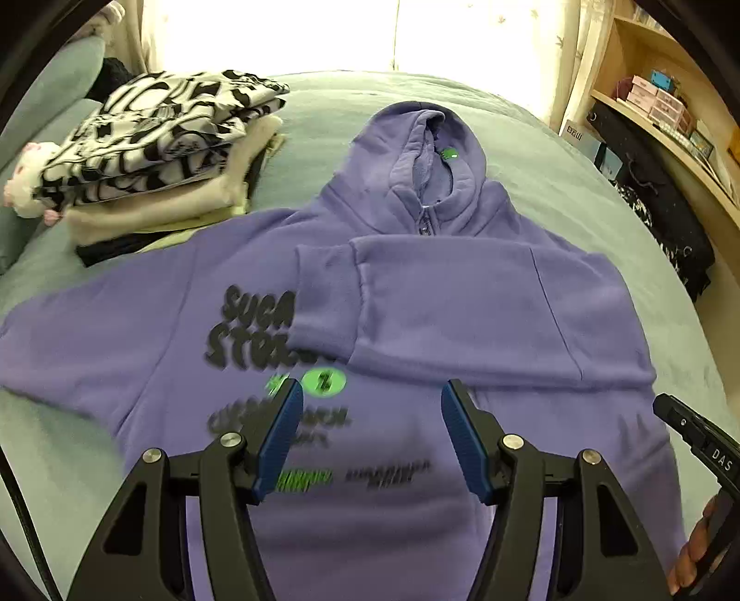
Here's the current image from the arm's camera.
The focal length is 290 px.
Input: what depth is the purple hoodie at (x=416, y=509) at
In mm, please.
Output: 134 millimeters
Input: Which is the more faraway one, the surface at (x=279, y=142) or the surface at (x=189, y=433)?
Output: the surface at (x=279, y=142)
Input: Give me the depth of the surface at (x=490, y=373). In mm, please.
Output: 191 millimeters
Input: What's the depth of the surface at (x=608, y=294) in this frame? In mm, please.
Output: 244 millimeters
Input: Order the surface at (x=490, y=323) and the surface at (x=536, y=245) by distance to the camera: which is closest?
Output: the surface at (x=490, y=323)
